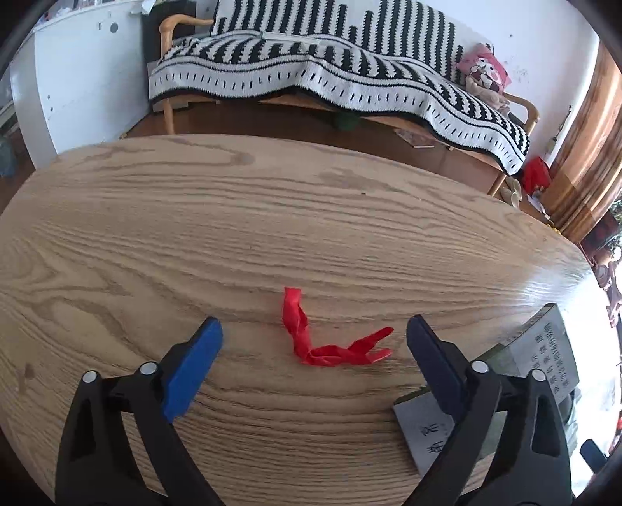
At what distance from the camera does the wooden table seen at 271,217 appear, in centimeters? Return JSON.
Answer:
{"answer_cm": 16.9}
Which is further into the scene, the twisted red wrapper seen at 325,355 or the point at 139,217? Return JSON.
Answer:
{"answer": "point at 139,217"}
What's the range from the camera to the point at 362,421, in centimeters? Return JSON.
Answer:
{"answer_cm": 10.0}
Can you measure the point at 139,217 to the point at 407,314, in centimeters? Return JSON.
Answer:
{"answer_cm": 20.7}
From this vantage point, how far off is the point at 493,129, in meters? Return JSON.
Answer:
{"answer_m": 0.654}
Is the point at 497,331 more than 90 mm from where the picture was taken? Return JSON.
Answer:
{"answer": true}
